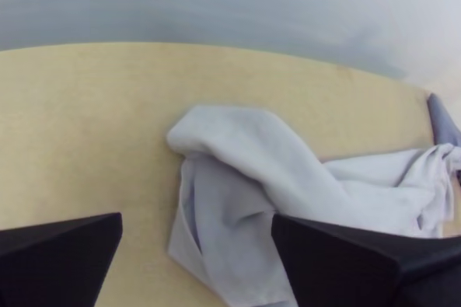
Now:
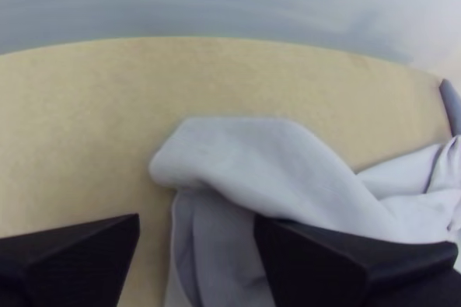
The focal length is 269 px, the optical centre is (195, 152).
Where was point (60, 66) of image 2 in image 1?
[100, 58]
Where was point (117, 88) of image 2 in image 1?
[145, 79]
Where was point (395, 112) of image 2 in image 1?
[374, 118]
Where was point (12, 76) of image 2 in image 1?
[61, 62]
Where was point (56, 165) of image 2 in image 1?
[96, 132]
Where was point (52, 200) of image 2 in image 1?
[92, 157]
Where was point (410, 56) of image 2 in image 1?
[406, 71]
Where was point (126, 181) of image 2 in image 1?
[148, 147]
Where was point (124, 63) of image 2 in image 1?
[150, 61]
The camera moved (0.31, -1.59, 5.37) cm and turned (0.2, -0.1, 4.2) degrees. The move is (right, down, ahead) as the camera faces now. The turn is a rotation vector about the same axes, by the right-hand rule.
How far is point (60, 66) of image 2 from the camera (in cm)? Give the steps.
Same point in image 1: (100, 58)
Lens distortion: too large to triangulate
Depth by eye: about 15.0 cm
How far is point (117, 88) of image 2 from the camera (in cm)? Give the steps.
Same point in image 1: (145, 79)
Lens distortion: small
With the camera's turn undone = (145, 79) rotated by (-0.2, 0.1, -4.2) degrees = (140, 84)
Shift in x = 140 - 117 = 23 px
Pixels from centre = 140 - 195 = -55 px
Depth = (focal length * move right - pixels from centre * move ahead) / shift = (269 * 0.31 - (-55) * 5.37) / 23 = (83.39 - (-295.35)) / 23 = 378.74 / 23 = 16.5 cm
